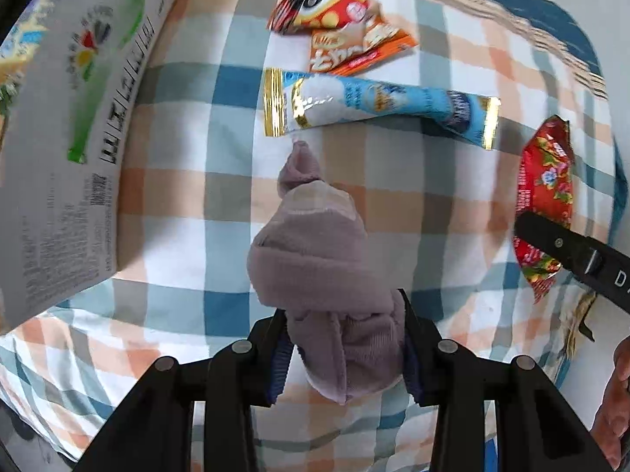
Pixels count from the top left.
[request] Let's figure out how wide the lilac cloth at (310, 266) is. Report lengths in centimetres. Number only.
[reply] 4.4
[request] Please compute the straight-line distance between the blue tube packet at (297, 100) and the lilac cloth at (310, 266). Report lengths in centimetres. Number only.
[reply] 10.0
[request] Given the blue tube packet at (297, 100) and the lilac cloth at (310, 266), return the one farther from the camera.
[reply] blue tube packet
